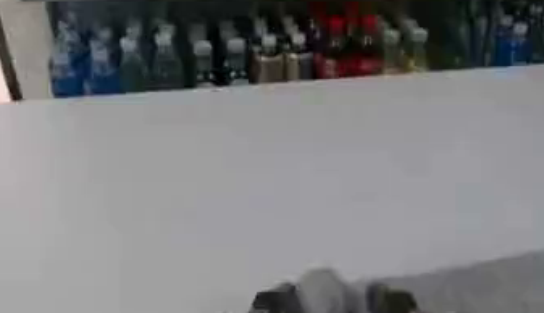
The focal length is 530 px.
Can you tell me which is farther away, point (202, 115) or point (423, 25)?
Point (423, 25) lies farther out.
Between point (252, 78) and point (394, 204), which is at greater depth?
Looks like point (252, 78).
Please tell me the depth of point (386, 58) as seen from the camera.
Estimated at 124.1 cm.
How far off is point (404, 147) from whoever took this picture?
34.8 cm or so.
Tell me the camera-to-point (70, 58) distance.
115.2 cm, roughly.
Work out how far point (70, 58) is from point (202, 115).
Close to 86.5 cm.
